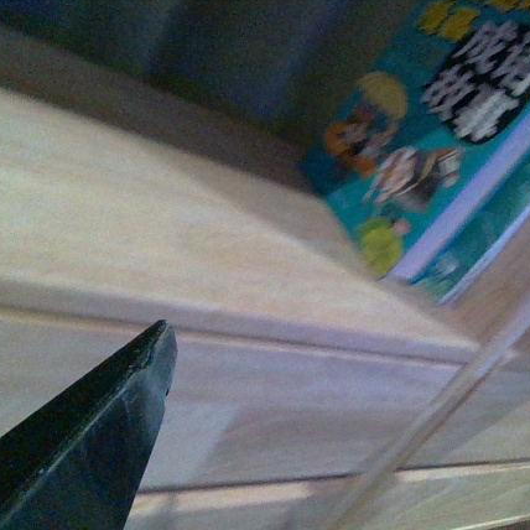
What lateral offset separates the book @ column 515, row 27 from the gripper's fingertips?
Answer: 110 mm to the right, roughly.
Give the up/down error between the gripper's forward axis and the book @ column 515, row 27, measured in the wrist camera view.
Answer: Move 31 mm up.
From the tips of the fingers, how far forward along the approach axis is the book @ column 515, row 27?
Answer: 254 mm.
